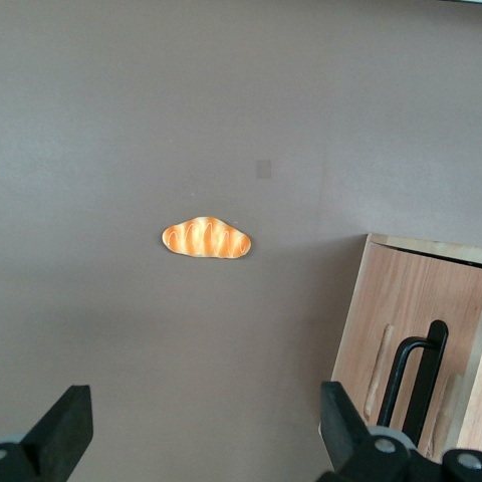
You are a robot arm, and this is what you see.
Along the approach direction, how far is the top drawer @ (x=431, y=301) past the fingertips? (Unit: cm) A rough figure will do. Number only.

22

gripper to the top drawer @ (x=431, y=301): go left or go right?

right

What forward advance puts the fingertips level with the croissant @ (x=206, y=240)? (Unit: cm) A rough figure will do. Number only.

43

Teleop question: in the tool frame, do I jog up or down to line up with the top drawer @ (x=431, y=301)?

down

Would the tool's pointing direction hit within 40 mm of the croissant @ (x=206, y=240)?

Yes.

